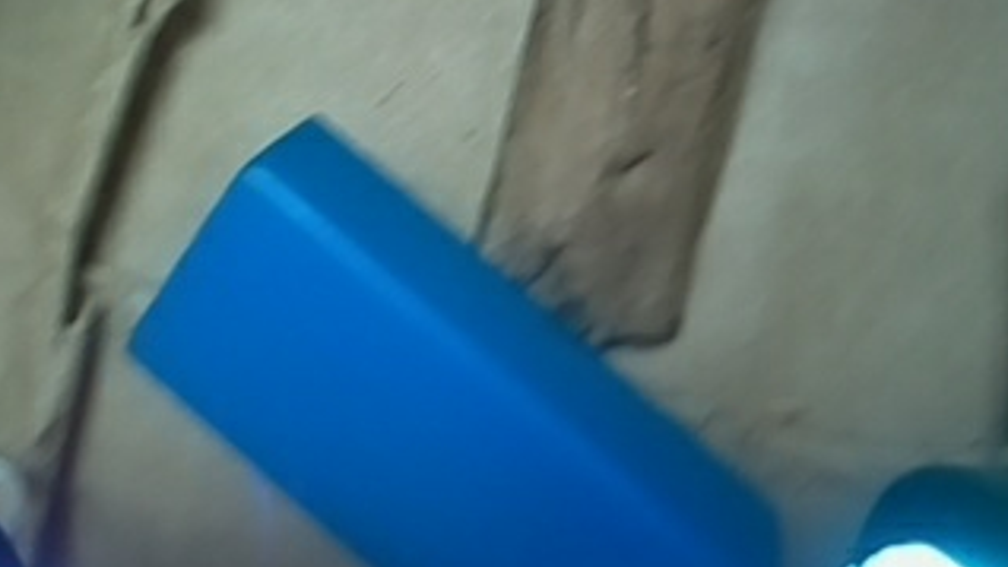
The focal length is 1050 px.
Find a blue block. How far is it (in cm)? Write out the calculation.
Pixel: (331, 327)
Opposite edges: (361, 553), (559, 323)
Apparent size = sqrt((559 - 361)**2 + (553 - 323)**2) = 303 px
Actual size ~ 2.9 cm
Depth = focal length * actual size / apparent size = 1050 * 2.9 / 303 = 10.0 cm
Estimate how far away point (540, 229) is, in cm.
10.2
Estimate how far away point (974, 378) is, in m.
0.108
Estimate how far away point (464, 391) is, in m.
0.094
